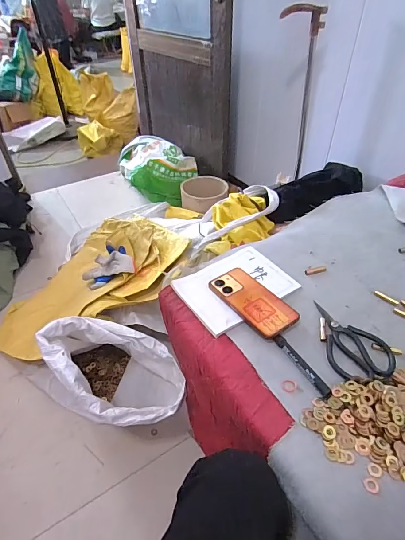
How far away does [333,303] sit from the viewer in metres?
0.601

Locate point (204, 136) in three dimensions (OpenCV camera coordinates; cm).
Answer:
(0.9, -61.3, 152.8)

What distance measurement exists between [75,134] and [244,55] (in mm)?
1664

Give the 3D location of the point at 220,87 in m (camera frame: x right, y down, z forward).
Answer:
(0.066, -0.691, 1.258)

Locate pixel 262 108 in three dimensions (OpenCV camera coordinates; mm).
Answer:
(234, -627, 1292)

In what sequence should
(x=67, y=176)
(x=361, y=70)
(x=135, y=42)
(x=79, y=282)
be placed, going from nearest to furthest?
(x=361, y=70) → (x=79, y=282) → (x=135, y=42) → (x=67, y=176)

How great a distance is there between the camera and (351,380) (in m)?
0.485

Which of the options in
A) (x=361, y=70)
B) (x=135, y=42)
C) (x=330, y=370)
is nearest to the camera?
(x=330, y=370)

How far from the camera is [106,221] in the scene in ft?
4.467

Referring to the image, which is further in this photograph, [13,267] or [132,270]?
[13,267]

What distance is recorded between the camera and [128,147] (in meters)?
1.690

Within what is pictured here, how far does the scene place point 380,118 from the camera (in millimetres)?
925

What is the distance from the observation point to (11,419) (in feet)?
2.953

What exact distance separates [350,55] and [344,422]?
0.953 metres

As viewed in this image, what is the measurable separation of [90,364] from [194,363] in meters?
0.560

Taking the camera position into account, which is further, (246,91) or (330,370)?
(246,91)

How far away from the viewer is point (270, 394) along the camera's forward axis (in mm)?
478

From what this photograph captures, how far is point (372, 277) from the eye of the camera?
652 millimetres

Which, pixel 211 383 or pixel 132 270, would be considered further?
pixel 132 270

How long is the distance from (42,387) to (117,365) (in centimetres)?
21.5

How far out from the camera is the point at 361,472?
0.404 metres

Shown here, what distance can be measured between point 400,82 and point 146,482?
1176mm
